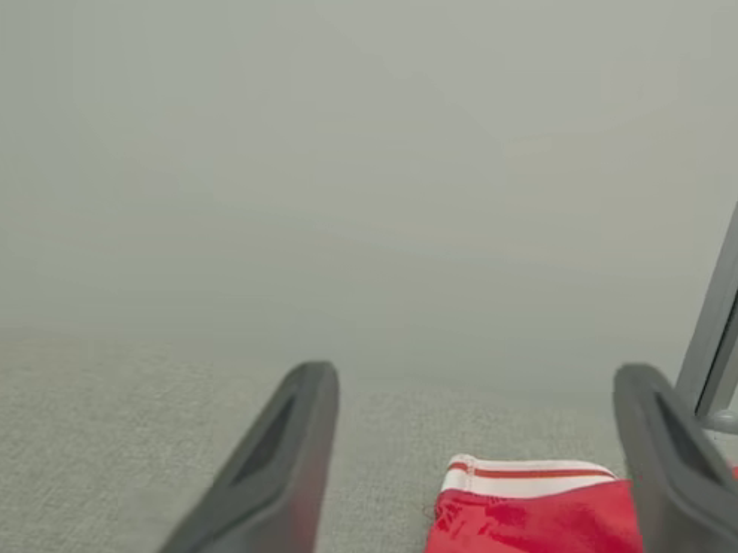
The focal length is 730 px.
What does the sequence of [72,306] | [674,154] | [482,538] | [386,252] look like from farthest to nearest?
[72,306]
[386,252]
[674,154]
[482,538]

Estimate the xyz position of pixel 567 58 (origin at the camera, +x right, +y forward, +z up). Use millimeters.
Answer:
(174, 640, 192)

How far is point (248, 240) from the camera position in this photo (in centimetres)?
75.1

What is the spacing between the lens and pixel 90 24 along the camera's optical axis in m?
0.711

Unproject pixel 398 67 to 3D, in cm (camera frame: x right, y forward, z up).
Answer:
(2.9, 67.1, 18.5)

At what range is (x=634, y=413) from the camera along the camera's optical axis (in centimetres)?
8.8

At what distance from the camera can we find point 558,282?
0.705 meters

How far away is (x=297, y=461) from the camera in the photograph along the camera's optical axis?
0.084 metres

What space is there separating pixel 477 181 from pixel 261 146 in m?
0.203

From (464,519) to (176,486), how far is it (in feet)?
0.411

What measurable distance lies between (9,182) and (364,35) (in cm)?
37.8

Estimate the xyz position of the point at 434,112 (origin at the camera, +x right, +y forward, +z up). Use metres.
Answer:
(0.061, 0.677, 0.148)

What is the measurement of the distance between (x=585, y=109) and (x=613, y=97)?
2.7cm

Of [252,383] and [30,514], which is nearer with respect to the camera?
[30,514]

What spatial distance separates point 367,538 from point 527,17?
1.616ft

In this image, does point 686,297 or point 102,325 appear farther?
point 102,325

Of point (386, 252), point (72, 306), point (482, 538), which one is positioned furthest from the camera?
point (72, 306)

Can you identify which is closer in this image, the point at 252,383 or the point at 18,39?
the point at 252,383

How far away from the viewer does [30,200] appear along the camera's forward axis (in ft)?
2.564

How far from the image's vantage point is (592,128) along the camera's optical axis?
653mm

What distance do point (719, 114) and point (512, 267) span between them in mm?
236

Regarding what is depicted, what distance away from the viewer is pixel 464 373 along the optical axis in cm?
74.9

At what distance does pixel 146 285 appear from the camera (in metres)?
0.787
